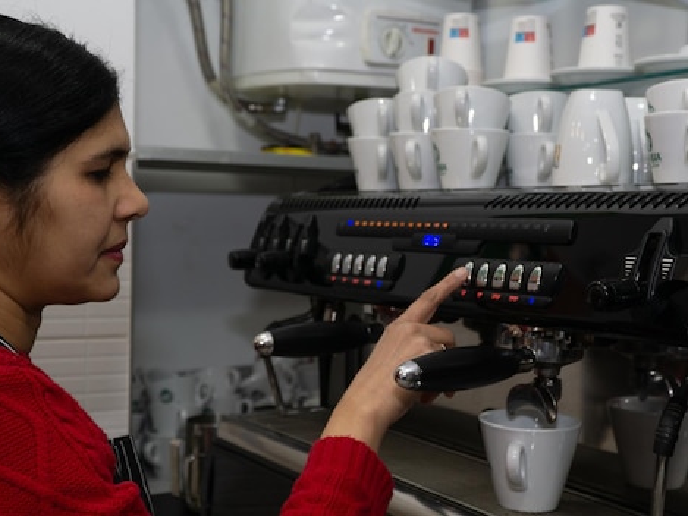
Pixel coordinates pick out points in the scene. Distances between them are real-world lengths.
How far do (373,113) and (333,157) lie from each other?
1.20ft

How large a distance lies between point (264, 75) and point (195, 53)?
0.26 meters

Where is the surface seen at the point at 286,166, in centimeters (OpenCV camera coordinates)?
(-9, -14, 149)

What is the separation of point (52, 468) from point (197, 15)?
109 centimetres

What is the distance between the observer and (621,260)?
0.71 metres

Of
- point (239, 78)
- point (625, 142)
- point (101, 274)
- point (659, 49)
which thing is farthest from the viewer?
point (239, 78)

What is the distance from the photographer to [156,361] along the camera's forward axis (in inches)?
66.6

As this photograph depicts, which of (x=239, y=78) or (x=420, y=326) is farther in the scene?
(x=239, y=78)

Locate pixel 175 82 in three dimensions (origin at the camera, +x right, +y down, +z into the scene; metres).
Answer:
(-0.28, -0.29, 1.67)

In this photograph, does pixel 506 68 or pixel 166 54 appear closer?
pixel 506 68

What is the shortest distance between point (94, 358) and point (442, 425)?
1.49 feet

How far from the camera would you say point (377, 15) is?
1.42 m

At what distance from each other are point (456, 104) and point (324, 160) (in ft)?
1.68

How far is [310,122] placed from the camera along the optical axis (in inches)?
69.8

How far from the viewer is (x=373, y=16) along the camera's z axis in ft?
4.64

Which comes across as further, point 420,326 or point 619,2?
point 619,2

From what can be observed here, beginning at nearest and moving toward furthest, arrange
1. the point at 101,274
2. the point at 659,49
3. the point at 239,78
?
the point at 101,274 < the point at 659,49 < the point at 239,78

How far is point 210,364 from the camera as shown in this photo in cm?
175

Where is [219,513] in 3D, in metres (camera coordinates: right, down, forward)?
(-0.14, 0.29, 1.12)

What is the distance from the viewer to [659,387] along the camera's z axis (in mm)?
931

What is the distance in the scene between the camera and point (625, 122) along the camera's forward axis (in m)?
0.93

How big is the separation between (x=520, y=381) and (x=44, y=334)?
0.60 m

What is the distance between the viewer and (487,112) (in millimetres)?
1030
